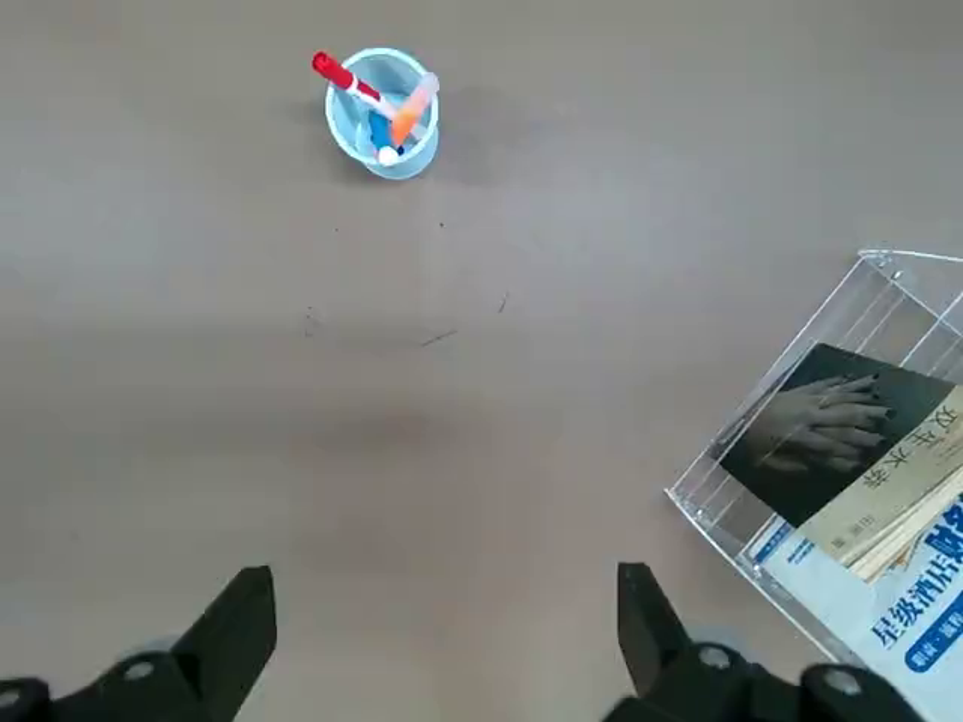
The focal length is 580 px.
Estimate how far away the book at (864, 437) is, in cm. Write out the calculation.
Actual size ~ 16.2 cm
Edge pixels: (791, 524), (919, 373)
Apparent size = sqrt((919 - 791)**2 + (524 - 373)**2) = 198 px
Distance = focal length * actual size / apparent size = 580 * 16.2 / 198 = 47.5 cm
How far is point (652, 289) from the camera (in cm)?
58.6
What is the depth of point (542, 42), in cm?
54.8
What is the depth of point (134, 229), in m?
0.58
